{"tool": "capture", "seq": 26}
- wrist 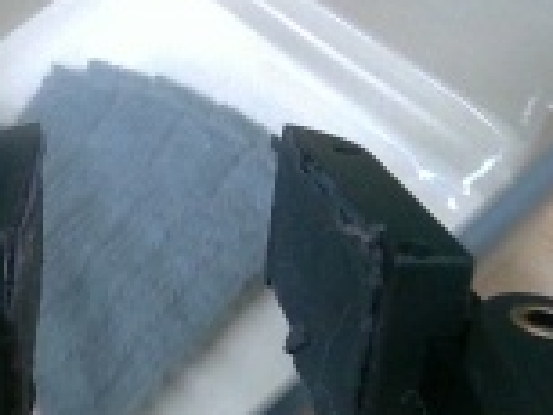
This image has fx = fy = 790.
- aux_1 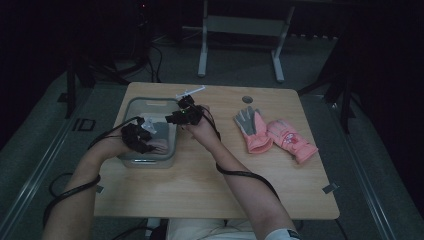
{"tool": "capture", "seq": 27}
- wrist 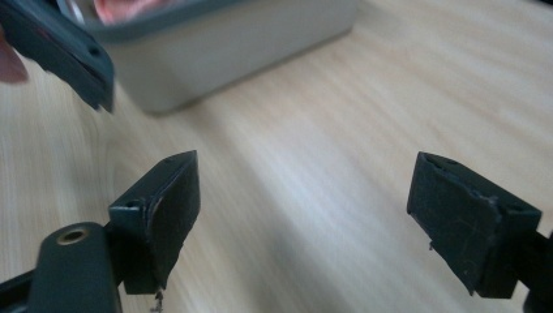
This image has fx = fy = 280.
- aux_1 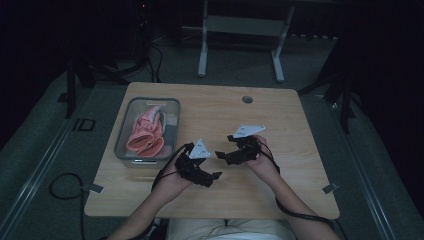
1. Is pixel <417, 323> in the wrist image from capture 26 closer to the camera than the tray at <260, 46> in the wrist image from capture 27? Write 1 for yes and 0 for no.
1
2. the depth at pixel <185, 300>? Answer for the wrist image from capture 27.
16.1 centimeters
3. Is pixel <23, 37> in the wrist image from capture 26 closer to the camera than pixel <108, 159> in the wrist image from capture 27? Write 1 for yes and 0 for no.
0
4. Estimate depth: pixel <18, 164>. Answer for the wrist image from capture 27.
22.5 centimeters
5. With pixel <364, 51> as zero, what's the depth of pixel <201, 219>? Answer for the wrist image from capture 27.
-10.0 centimeters
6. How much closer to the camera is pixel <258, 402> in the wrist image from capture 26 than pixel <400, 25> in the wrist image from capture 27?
10.0 centimeters
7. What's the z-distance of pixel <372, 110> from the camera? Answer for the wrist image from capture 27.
24.1 centimeters
